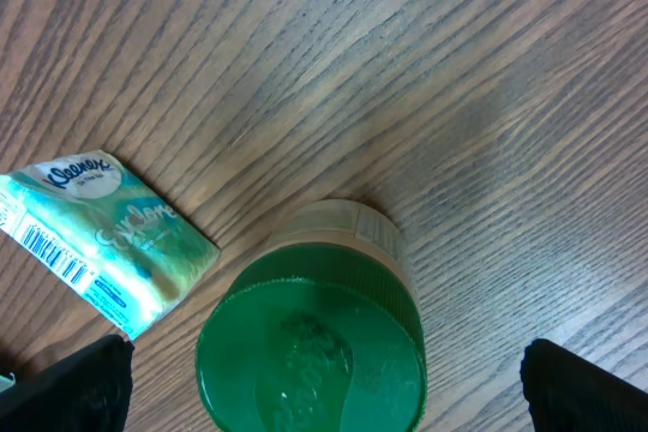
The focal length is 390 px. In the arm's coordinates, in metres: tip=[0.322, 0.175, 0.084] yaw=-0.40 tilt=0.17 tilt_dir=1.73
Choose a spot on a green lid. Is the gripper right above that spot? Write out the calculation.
Green lid: at (306, 353)
Where the gripper would land: (338, 344)
Error right in the picture ≈ -0.008 m
Error up in the picture ≈ -0.004 m
Picture right, in the arm's axes = (cos(yaw), sin(yaw)) = (cos(-0.40), sin(-0.40)) = (0.921, -0.389)
Picture up, in the arm's axes = (-sin(yaw), cos(yaw)) = (0.389, 0.921)
Move = error right × picture right + error up × picture up = -0.008 × (0.921, -0.389) + (-0.004) × (0.389, 0.921) = (-0.009, -0.001) m
Goal = tip + move = (0.322, 0.175) + (-0.009, -0.001) = (0.313, 0.174) m
Length of the move = √((-0.009)² + (-0.001)²) = 0.009 m
Lined up (within 0.02 m)? 0.009 < 0.02, so yes
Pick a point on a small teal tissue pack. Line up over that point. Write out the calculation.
Small teal tissue pack: at (102, 234)
Where the gripper would land: (338, 344)
Error right in the picture ≈ -0.093 m
Error up in the picture ≈ 0.012 m
Picture right, in the arm's axes = (cos(yaw), sin(yaw)) = (cos(-0.40), sin(-0.40)) = (0.921, -0.389)
Picture up, in the arm's axes = (-sin(yaw), cos(yaw)) = (0.389, 0.921)
Move = error right × picture right + error up × picture up = -0.093 × (0.921, -0.389) + 0.012 × (0.389, 0.921) = (-0.081, 0.047) m
Goal = tip + move = (0.322, 0.175) + (-0.081, 0.047) = (0.241, 0.222) m
Length of the move = √((-0.081)² + 0.047²) = 0.094 m
Already lined up (within 0.02 m)? 0.094 ≥ 0.02, so no
